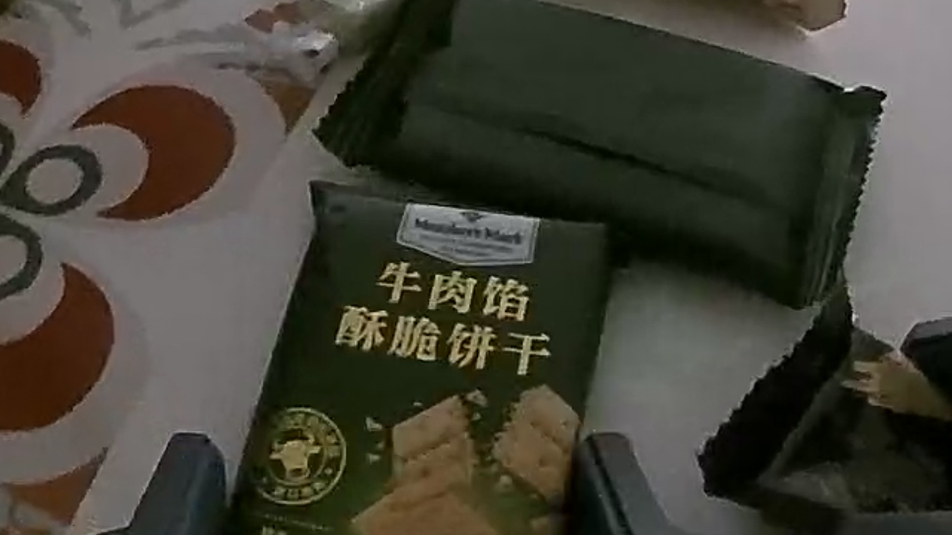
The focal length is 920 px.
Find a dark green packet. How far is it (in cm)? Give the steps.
Pixel: (392, 534)
Opposite edges: (242, 466), (560, 515)
Span in the image = √((560 - 242)² + (515 - 466)²) = 322 px
Real span ≈ 4.3 cm
Depth = focal length × real span / span in the image = 920 × 4.3 / 322 = 12.3 cm
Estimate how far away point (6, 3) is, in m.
0.20
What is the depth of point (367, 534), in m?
0.11
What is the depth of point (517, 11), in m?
0.17
